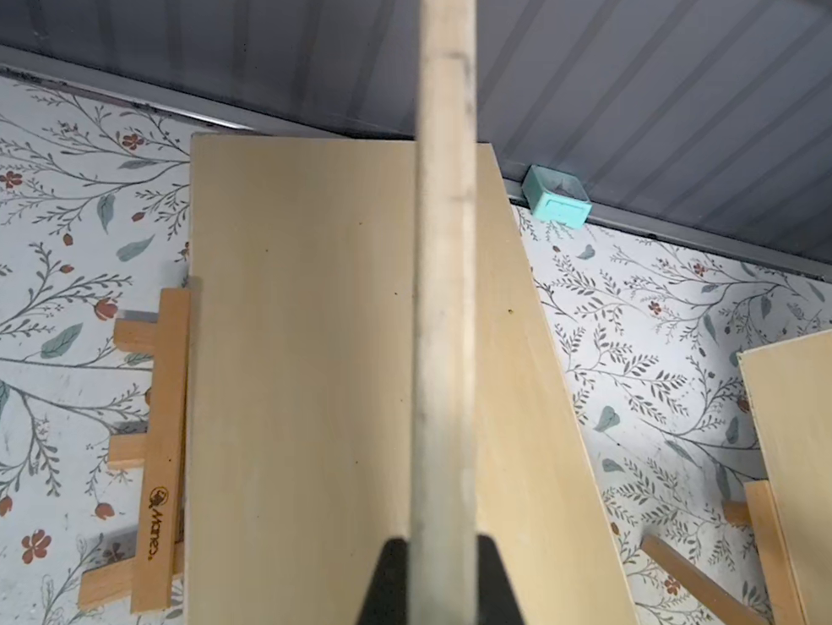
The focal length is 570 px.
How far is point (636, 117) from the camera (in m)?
0.556
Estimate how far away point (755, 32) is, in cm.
47.2
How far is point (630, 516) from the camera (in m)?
0.494
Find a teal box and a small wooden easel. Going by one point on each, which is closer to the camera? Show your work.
Teal box: pixel (556, 195), depth ≈ 58.7 cm
Small wooden easel: pixel (139, 576), depth ≈ 33.2 cm
Comparison: 33.2 < 58.7
Closer to the camera: small wooden easel
